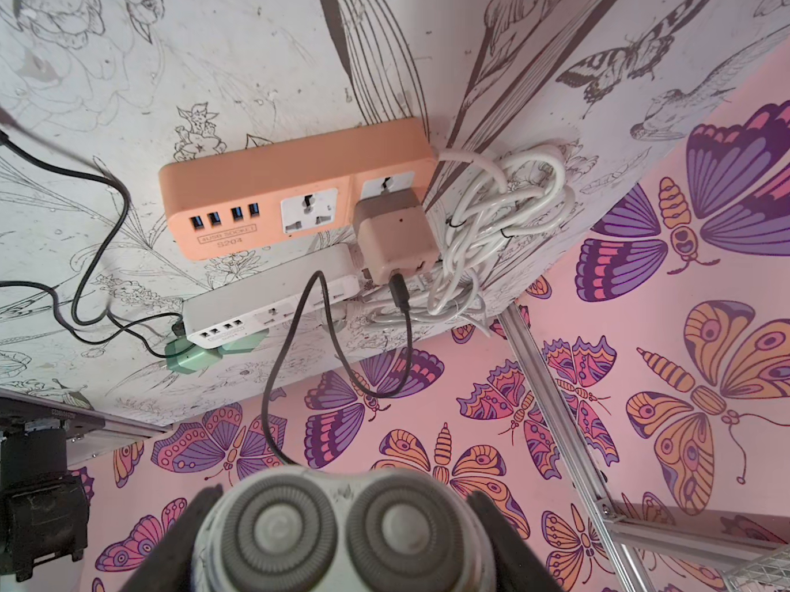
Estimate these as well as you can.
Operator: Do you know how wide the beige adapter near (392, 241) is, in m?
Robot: roughly 0.045 m
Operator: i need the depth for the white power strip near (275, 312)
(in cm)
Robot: roughly 35.0 cm
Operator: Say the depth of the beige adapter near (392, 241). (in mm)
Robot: roughly 231 mm
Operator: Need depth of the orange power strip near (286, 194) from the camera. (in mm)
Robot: roughly 216 mm
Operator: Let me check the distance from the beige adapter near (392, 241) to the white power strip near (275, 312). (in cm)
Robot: roughly 15.6 cm
